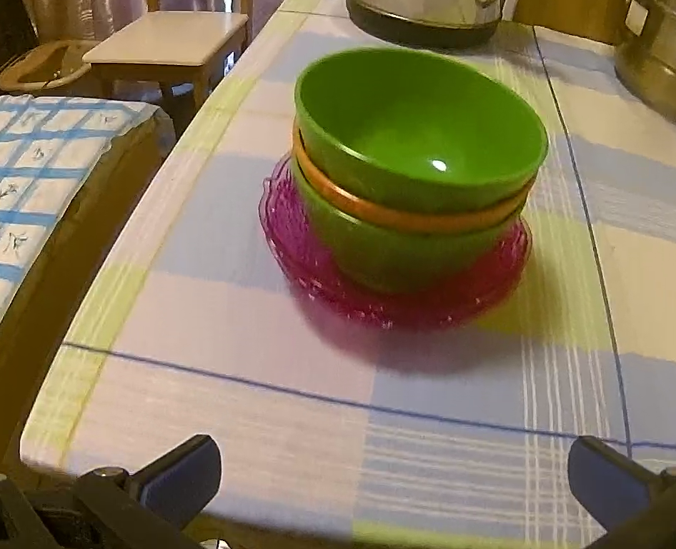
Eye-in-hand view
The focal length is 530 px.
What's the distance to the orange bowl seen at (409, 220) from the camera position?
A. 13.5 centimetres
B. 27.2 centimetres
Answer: B
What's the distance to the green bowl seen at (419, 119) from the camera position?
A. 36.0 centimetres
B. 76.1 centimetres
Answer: A
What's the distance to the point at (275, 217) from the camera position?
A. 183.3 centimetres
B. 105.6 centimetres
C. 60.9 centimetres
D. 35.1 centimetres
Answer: D
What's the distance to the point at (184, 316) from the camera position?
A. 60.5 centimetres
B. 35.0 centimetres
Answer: B
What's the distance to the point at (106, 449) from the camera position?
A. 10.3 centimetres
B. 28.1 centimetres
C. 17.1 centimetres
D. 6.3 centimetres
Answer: B
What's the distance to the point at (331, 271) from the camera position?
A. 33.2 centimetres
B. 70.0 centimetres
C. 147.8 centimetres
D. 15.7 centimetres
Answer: A
